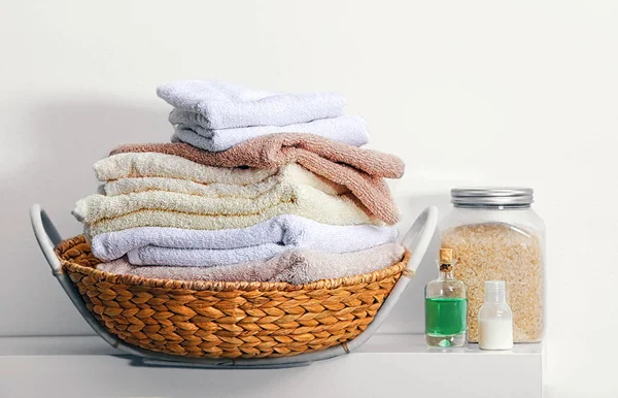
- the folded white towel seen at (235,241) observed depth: 5.1 ft
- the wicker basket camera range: 5.0 ft
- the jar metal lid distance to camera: 5.7 ft
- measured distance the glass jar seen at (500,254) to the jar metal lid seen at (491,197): 0.3 ft
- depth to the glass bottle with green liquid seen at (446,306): 5.6 ft
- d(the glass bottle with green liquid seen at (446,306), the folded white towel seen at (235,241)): 1.1 ft
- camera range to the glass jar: 5.7 ft
